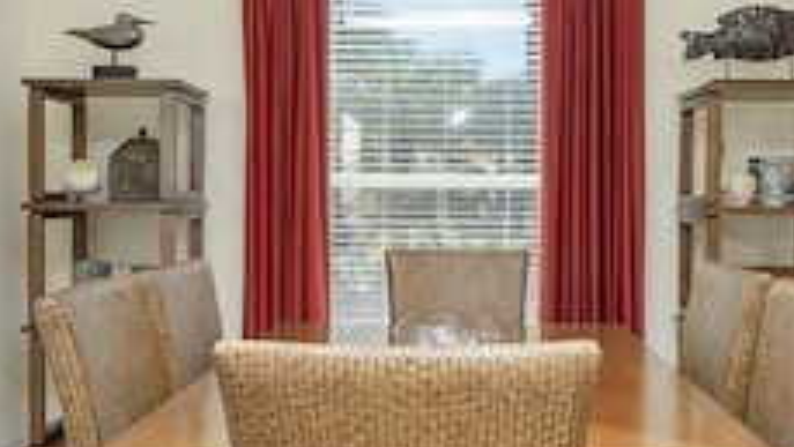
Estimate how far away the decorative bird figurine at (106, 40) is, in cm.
398.2
